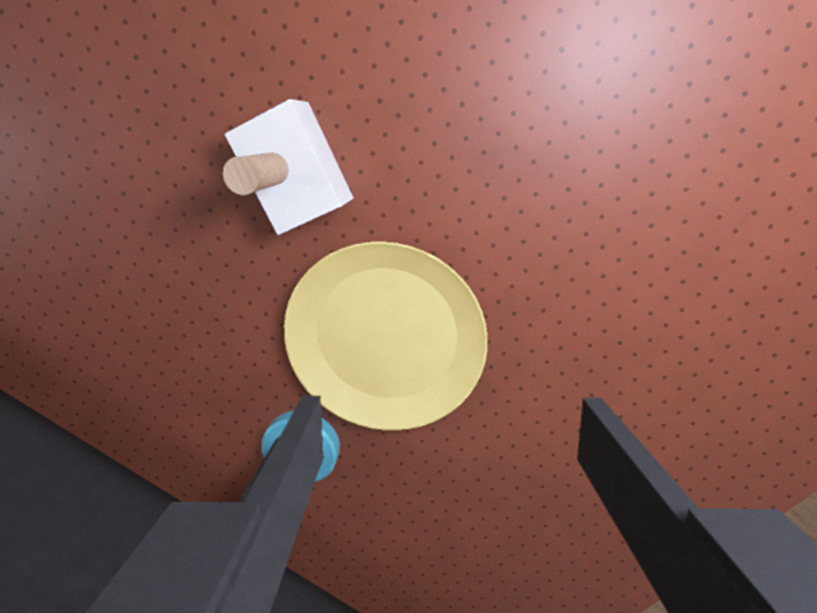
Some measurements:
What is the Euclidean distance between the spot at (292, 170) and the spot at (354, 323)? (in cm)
17.3 centimetres.

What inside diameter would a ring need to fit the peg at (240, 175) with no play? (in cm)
2.8 centimetres.

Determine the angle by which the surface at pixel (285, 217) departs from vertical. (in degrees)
90°.

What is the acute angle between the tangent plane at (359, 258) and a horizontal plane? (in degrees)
28°.

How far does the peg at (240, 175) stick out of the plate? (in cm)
6.6 centimetres.

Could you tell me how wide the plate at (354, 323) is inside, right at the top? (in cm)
20.9 centimetres.

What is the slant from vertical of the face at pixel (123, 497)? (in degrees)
0°.

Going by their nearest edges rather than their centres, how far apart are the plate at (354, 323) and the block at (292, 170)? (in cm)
3.8 centimetres.

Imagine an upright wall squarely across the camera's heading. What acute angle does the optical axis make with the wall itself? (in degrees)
21°.

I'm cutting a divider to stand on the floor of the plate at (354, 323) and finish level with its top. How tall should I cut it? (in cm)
1.6 centimetres.

